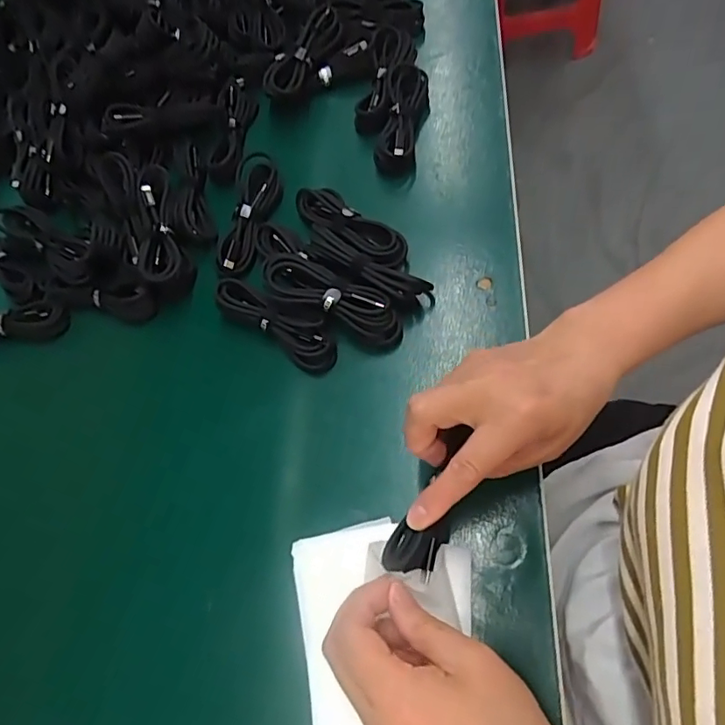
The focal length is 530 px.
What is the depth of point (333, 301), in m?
0.397
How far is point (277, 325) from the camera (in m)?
0.405
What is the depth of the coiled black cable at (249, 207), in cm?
46.9
